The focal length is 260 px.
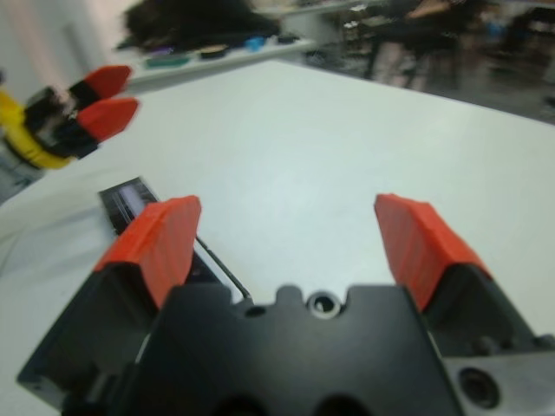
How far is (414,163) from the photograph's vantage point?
34.9 centimetres

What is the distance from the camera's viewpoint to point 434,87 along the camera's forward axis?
242.2 cm

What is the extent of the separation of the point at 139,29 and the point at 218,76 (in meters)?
0.59

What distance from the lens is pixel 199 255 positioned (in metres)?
0.23

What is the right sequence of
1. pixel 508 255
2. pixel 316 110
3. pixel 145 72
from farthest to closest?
pixel 145 72 → pixel 316 110 → pixel 508 255

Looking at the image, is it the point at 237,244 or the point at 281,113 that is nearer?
the point at 237,244

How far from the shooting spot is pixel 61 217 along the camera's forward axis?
0.32 meters

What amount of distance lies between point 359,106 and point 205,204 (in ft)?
1.23

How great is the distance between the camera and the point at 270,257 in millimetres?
248

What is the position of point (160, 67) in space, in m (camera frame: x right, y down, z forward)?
(-0.445, -0.560, 0.914)

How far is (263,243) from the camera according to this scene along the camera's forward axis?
26.1cm

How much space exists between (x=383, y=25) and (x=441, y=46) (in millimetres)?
514

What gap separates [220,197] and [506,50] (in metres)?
3.59

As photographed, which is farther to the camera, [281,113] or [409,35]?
[409,35]

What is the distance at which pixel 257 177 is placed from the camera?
351mm

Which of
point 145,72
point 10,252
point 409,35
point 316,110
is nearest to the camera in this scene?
point 10,252

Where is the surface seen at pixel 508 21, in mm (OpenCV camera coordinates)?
(2159, -1973, 2396)

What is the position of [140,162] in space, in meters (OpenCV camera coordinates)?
(-0.228, -0.098, 0.407)

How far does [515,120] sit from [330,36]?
2905 millimetres

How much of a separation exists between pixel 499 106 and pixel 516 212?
247.0cm

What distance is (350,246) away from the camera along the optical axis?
9.89 inches

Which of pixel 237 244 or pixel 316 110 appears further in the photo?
pixel 316 110

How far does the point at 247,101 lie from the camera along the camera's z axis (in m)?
0.58
